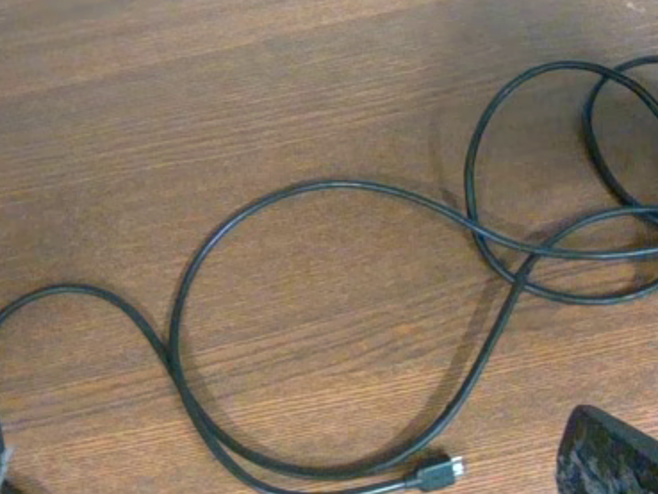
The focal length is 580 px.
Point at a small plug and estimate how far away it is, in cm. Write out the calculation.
Pixel: (439, 473)
Edges: (407, 480), (463, 466)
Size in the image = sqrt((463 - 407)**2 + (480 - 466)**2) = 58 px
Real size ~ 3.1 cm
Depth = focal length * real size / size in the image = 580 * 3.1 / 58 = 31.0 cm
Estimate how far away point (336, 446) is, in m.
0.326
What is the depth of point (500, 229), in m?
0.376
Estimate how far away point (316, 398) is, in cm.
33.9
